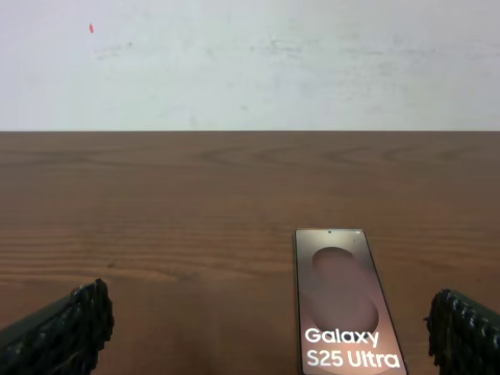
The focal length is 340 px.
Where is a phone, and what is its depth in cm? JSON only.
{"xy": [348, 342], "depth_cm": 25.7}
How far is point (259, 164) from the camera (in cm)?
50.8
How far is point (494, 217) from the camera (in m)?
0.416
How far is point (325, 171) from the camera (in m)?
0.497
